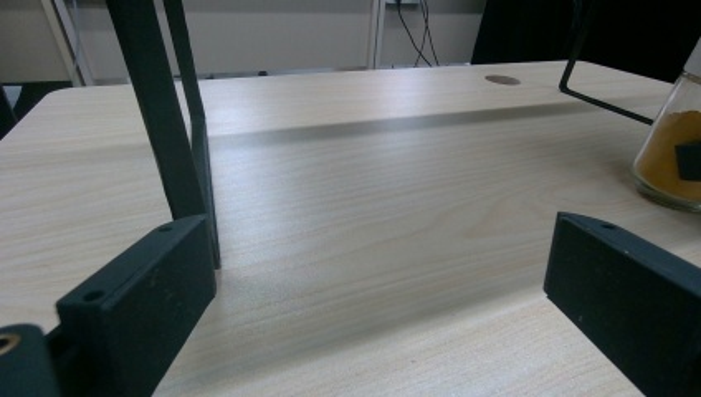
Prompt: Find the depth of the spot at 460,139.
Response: Roughly 28.3 cm from the viewpoint.

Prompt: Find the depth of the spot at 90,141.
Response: Roughly 25.7 cm from the viewpoint.

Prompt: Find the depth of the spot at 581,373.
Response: Roughly 12.1 cm from the viewpoint.

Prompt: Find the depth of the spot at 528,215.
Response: Roughly 19.8 cm from the viewpoint.

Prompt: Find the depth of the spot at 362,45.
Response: Roughly 166.7 cm from the viewpoint.

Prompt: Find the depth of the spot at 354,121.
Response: Roughly 30.5 cm from the viewpoint.

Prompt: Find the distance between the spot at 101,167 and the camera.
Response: About 22.5 cm from the camera.

